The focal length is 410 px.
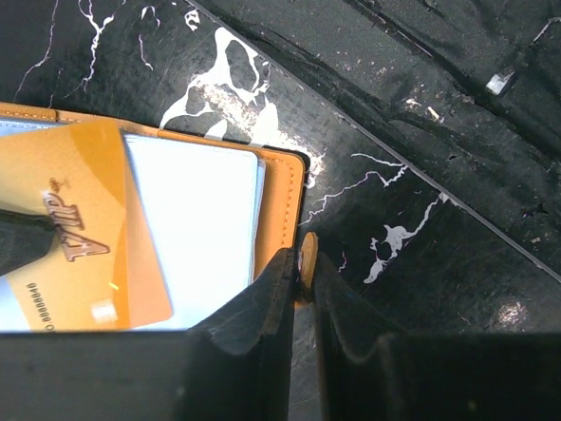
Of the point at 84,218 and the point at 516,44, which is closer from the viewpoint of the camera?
the point at 516,44

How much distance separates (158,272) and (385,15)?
0.419ft

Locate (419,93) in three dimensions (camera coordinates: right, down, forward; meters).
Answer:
(0.050, -0.042, 0.144)

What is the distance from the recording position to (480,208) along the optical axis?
5.89 inches

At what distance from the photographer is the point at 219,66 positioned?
154 mm

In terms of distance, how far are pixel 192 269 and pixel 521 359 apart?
0.470ft

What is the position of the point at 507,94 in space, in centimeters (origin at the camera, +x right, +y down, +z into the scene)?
(7.6, -3.9, 13.2)

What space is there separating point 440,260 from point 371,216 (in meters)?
0.030

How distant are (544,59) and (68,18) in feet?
0.575

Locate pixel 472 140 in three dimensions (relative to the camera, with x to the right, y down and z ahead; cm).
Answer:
(6.9, -2.5, 14.4)

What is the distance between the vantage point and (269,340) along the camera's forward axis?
0.073 meters

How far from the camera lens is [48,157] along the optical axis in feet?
0.507

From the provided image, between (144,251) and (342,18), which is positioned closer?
(342,18)

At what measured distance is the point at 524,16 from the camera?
124 millimetres

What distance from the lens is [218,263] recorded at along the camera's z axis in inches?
6.26

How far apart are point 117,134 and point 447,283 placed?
0.134 m

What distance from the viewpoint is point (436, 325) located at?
6.00 inches

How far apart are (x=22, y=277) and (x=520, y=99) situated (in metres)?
0.194

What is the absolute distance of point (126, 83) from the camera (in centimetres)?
16.6

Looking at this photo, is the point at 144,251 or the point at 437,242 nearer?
the point at 437,242

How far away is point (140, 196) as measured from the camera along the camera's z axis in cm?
16.1
